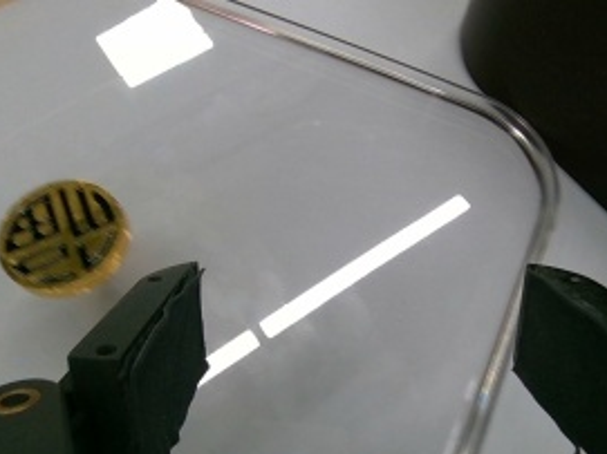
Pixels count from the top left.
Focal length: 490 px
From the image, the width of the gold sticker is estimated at three centimetres.
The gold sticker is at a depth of thirteen centimetres.
